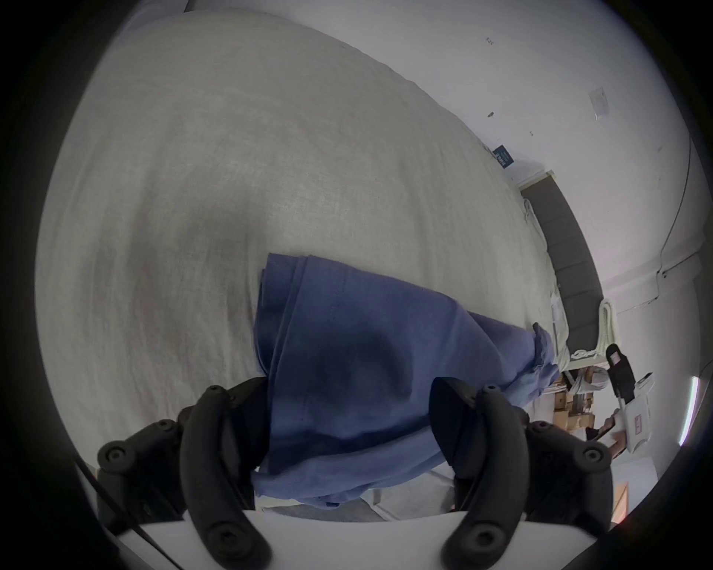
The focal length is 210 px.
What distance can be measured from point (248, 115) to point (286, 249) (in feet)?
0.435

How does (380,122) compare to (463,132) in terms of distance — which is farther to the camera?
(463,132)

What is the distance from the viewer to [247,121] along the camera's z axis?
12.2 cm

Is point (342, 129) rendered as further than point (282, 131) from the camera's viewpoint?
Yes

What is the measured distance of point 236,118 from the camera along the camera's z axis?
0.117 m

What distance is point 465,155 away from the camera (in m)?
0.456

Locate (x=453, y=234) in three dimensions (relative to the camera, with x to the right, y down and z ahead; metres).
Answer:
(0.123, -0.065, 0.244)

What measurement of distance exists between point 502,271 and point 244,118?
0.434 metres

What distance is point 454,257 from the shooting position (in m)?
0.228

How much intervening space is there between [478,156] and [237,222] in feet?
2.760

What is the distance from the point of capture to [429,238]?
206 mm

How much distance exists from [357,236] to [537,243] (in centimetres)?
110.1

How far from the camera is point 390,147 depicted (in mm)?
222

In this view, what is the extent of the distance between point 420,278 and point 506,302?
0.790 ft

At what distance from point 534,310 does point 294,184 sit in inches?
25.07

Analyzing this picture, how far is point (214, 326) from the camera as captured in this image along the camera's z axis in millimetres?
87

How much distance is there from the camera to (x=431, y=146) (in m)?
0.309

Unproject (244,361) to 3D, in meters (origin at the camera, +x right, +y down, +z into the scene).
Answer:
(-0.056, 0.038, 0.091)

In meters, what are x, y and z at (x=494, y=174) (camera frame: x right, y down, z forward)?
(0.552, -0.449, 0.652)

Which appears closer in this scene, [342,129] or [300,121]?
[300,121]

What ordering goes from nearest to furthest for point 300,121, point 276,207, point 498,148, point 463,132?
point 276,207
point 300,121
point 463,132
point 498,148

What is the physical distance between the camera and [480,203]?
0.364 meters

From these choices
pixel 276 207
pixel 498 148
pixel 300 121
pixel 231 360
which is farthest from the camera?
pixel 498 148
